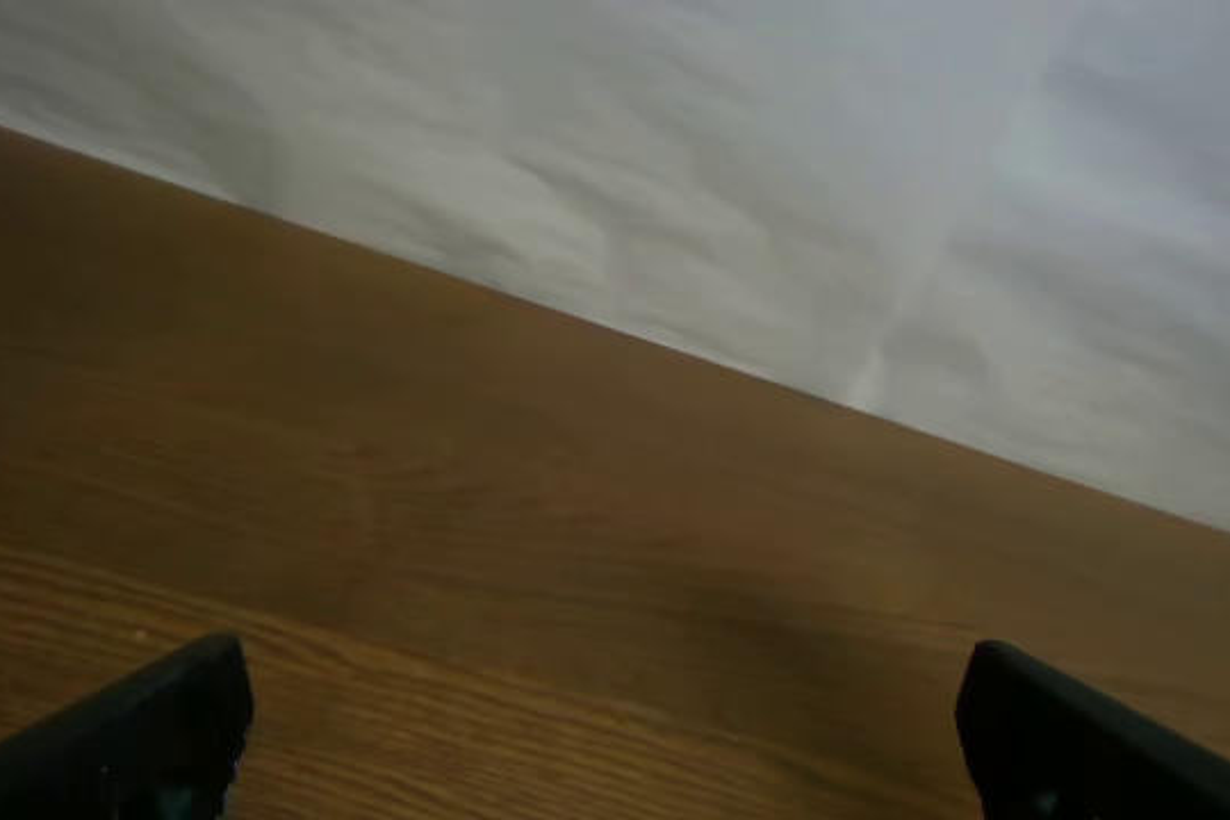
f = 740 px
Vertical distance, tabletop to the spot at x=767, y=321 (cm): 5.2
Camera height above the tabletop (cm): 24.9
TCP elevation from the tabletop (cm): 17.4
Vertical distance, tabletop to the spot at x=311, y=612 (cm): 0.0
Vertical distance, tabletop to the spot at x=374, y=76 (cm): 13.8
